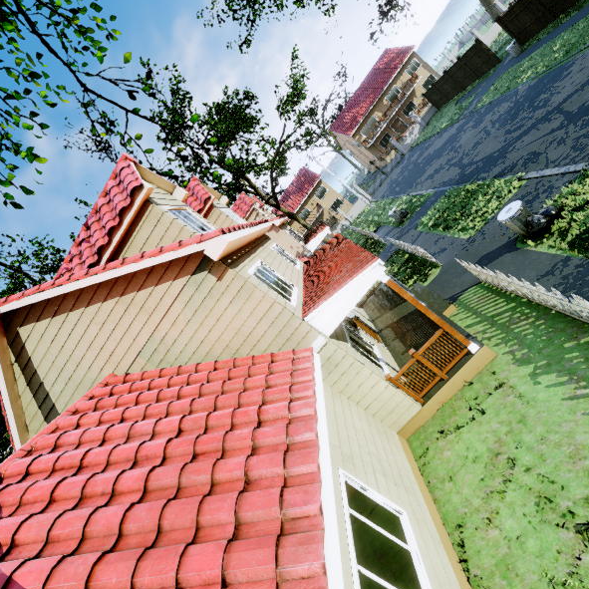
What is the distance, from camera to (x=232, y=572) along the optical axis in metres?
2.74

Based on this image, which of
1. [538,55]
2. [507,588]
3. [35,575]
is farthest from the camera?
[538,55]

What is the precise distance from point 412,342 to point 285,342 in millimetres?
4449

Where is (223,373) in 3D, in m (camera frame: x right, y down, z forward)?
(-1.44, 1.60, 6.45)

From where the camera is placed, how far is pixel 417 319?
10144 mm

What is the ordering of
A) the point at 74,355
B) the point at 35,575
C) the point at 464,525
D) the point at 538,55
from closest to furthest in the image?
the point at 35,575
the point at 464,525
the point at 74,355
the point at 538,55

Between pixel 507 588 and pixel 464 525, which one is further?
pixel 464 525

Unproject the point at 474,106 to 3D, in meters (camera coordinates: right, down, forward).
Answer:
(13.21, -13.80, 23.67)

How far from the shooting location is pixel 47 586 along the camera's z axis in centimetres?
287

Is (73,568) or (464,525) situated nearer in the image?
(73,568)

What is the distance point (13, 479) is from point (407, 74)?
180 feet

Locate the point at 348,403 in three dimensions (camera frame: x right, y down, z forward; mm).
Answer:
(1218, 2476, 7225)

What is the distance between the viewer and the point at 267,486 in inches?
143

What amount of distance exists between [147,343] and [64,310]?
1.93 metres

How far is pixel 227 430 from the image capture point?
474cm

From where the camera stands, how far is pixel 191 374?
672 centimetres

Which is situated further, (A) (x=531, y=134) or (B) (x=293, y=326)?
(A) (x=531, y=134)

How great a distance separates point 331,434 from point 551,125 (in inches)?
555

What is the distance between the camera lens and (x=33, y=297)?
674 cm

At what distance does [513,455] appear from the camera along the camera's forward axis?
17.6ft

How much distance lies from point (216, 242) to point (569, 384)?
6769 mm

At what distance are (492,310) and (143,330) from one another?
855 cm

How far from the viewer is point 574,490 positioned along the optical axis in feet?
14.4
